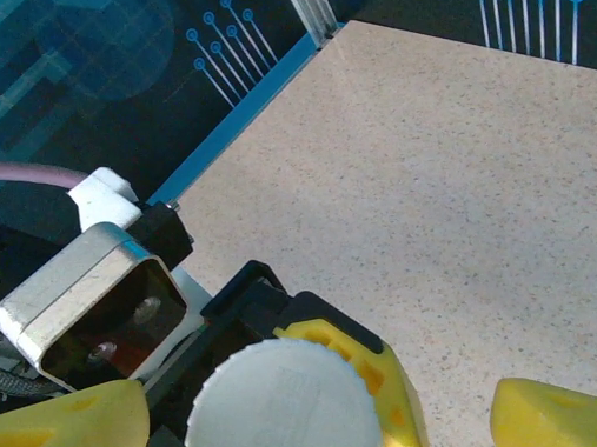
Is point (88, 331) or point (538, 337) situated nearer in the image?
point (88, 331)

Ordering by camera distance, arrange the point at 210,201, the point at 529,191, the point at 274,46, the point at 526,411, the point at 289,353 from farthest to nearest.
the point at 274,46, the point at 210,201, the point at 529,191, the point at 289,353, the point at 526,411

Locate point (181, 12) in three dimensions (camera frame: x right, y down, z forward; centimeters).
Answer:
(-16.7, -30.3, 66.7)

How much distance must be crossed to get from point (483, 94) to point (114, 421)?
555 millimetres

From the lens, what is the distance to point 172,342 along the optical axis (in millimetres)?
184

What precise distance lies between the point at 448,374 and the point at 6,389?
324mm

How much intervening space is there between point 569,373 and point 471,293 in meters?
0.102

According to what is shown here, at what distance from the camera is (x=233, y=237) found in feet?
1.985

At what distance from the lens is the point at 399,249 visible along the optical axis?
0.479 meters

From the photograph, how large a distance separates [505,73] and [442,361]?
1.157ft

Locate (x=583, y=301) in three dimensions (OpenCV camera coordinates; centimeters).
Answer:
(23.6, 6.5, 37.1)

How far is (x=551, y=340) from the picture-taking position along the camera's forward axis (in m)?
0.366

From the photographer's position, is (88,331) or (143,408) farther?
(88,331)

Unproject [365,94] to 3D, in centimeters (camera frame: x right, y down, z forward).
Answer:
(9.3, -17.8, 63.6)

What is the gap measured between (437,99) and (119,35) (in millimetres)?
431

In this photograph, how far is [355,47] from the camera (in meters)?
0.706

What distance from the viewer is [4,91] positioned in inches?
22.70

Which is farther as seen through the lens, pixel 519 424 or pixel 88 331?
pixel 88 331

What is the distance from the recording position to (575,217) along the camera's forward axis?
41.1 centimetres

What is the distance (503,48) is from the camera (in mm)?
560

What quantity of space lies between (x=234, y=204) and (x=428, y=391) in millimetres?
361

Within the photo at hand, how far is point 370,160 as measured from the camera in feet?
1.858

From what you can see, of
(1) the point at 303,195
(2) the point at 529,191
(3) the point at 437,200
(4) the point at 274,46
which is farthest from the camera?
(4) the point at 274,46
